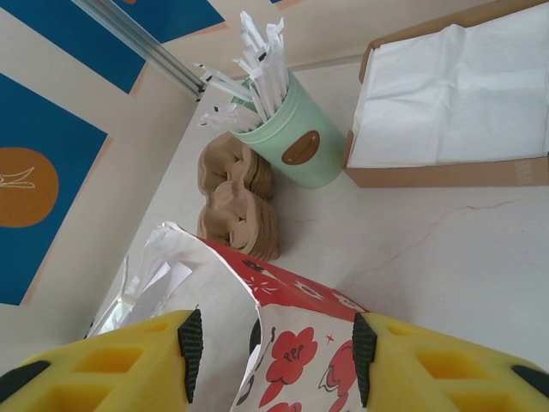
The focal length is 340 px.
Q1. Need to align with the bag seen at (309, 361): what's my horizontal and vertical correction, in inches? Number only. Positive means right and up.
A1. (0.8, -3.9)

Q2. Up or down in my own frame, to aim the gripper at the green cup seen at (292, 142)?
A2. down

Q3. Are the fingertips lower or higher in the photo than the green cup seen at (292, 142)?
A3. lower

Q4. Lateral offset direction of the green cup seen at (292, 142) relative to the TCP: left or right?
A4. right

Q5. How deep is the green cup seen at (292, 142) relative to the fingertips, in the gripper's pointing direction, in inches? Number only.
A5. 13.5

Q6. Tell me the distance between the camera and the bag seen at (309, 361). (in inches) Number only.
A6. 7.8

